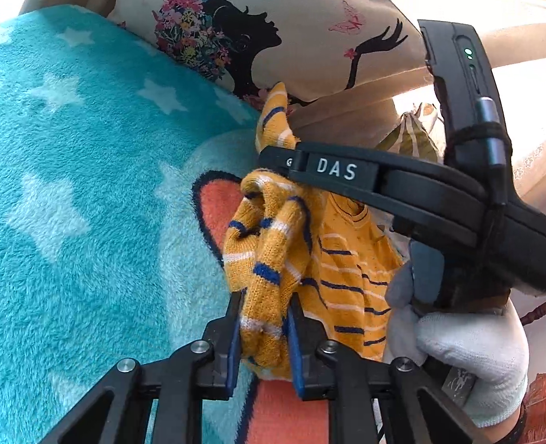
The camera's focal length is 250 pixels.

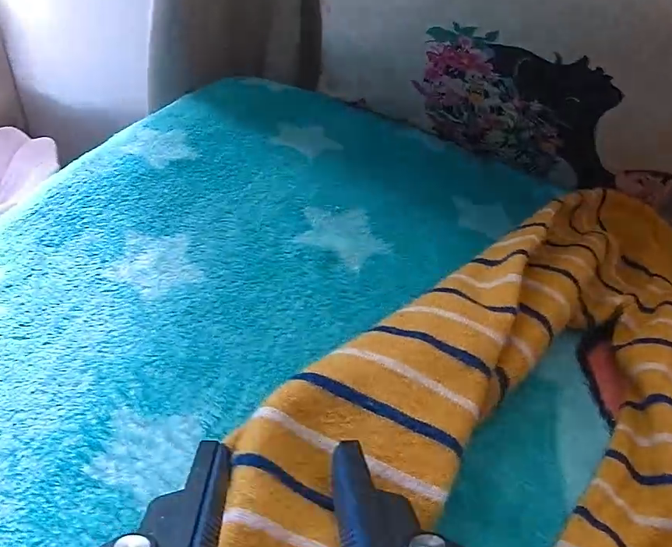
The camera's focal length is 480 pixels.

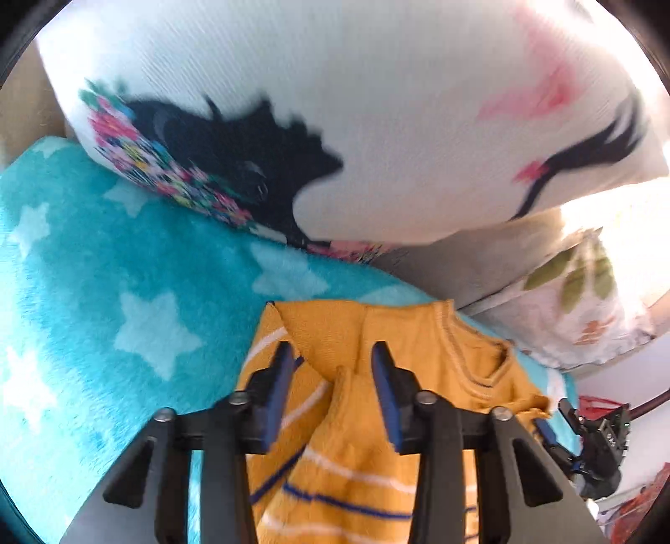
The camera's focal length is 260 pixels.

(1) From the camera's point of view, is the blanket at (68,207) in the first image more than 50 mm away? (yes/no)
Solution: yes
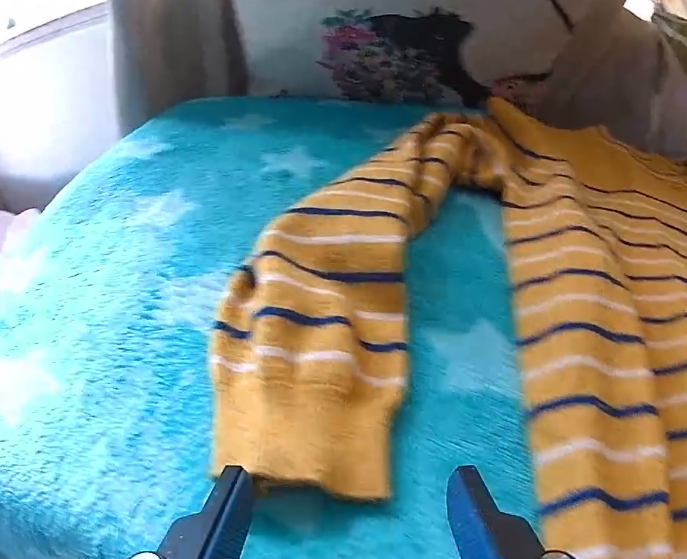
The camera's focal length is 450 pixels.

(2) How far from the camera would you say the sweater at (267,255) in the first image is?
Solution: It's 107 mm away.
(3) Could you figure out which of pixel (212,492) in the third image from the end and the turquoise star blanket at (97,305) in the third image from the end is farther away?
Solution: The turquoise star blanket at (97,305) in the third image from the end.
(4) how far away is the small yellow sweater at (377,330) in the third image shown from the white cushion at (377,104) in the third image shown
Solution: That's roughly 158 mm.
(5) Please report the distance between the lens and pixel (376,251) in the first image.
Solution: Pixel (376,251) in the first image sits about 378 mm away.
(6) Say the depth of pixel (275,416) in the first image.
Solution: It's 135 mm away.
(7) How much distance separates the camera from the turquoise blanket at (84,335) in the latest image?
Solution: 214 mm.
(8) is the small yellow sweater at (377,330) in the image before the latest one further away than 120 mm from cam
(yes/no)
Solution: yes
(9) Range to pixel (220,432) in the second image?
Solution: It's roughly 185 mm from the lens.
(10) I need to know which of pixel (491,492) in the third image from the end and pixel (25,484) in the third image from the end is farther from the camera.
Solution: It would be pixel (491,492) in the third image from the end.
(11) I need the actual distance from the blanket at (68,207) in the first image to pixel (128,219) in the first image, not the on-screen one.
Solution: The distance is about 42 mm.
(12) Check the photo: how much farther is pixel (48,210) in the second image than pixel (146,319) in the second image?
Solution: 45 mm.
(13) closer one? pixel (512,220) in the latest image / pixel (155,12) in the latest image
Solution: It looks like pixel (512,220) in the latest image is nearer.
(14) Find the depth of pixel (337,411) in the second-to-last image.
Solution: Pixel (337,411) in the second-to-last image sits about 132 mm away.
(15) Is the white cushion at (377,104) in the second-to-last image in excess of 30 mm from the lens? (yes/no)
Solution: yes
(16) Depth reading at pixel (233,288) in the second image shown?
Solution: That's 245 mm.
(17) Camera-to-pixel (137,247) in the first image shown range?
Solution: About 133 mm from the camera.
